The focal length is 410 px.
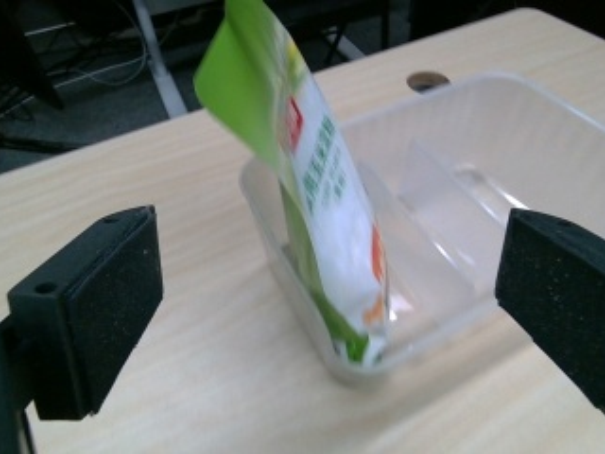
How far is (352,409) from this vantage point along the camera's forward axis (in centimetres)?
25.3

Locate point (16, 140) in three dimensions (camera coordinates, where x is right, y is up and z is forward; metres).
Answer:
(-0.995, 0.299, 1.409)

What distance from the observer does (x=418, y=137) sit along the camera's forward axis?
324 millimetres

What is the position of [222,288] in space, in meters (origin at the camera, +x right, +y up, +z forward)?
(-0.061, -0.047, 0.311)

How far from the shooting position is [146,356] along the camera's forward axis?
0.915ft

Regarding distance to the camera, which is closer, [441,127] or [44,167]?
[441,127]

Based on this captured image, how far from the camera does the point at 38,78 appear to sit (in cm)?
128.9

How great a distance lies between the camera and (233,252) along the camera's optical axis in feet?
1.087

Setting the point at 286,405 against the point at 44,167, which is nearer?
the point at 286,405

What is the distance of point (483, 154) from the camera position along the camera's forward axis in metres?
0.358

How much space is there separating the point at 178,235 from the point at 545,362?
28.6 centimetres

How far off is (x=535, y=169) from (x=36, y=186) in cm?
44.3

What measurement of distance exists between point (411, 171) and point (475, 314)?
0.137 metres

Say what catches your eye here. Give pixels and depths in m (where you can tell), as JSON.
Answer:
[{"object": "pouch", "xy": [316, 178]}, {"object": "tray", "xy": [553, 142], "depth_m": 0.302}, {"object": "counter", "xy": [89, 190], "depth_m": 0.383}]

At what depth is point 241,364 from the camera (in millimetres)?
274

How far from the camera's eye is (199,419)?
25.3 cm

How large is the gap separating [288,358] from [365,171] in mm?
142
